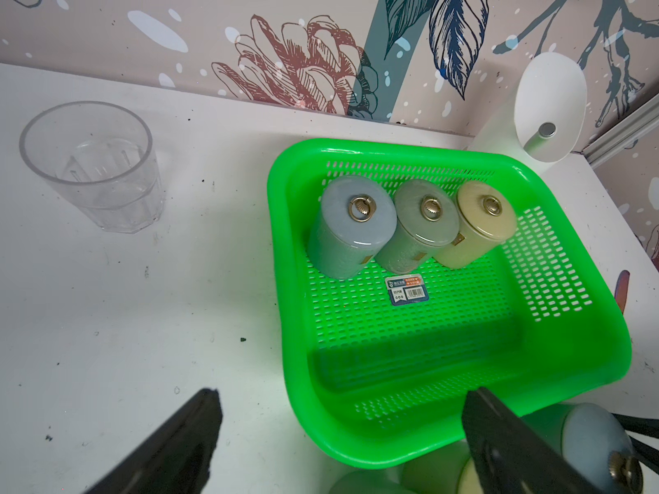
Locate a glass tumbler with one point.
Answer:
(91, 167)

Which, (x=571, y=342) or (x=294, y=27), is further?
(x=294, y=27)

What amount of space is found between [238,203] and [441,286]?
278 millimetres

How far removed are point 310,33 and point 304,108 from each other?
10.2 cm

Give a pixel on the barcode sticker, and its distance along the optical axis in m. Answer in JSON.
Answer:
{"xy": [407, 289], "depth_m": 0.348}

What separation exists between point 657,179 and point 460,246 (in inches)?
25.00

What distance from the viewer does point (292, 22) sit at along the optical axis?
36.5 cm

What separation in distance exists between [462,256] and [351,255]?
0.552 feet

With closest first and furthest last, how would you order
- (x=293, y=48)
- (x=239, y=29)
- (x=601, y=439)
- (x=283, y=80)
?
(x=601, y=439) → (x=239, y=29) → (x=293, y=48) → (x=283, y=80)

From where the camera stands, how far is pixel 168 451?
70 millimetres

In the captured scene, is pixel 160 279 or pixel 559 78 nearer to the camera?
pixel 160 279

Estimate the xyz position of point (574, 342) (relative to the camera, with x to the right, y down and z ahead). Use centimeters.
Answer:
(28.5, 10.4, 30.9)

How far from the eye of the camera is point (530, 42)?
440 millimetres

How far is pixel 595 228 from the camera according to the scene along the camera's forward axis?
0.526 metres

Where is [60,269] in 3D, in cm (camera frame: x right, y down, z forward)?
(-24.5, 1.9, 26.7)

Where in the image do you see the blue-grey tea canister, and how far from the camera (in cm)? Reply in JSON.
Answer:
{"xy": [591, 436], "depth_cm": 21.8}

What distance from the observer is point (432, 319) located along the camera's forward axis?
1.115ft

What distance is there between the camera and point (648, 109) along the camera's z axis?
0.568 metres

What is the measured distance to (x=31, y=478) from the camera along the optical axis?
8.22 inches

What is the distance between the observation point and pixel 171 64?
38.5 centimetres
